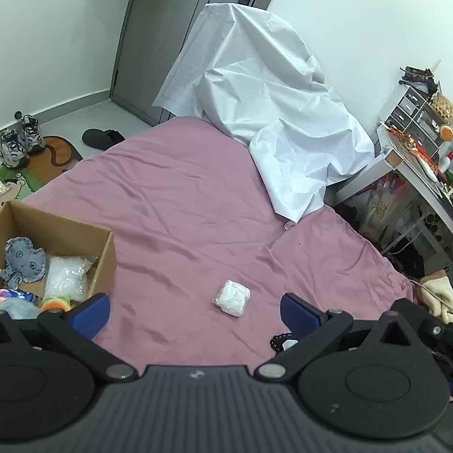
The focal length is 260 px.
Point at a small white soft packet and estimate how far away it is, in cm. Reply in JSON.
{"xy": [231, 298], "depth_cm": 34.3}
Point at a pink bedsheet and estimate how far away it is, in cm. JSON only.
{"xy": [185, 217], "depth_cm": 44.5}
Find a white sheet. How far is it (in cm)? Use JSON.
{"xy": [269, 105], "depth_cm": 68.4}
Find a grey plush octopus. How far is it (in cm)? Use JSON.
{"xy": [22, 265], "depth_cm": 28.2}
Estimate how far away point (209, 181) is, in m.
0.516
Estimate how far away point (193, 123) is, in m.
0.640
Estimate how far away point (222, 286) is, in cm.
38.0
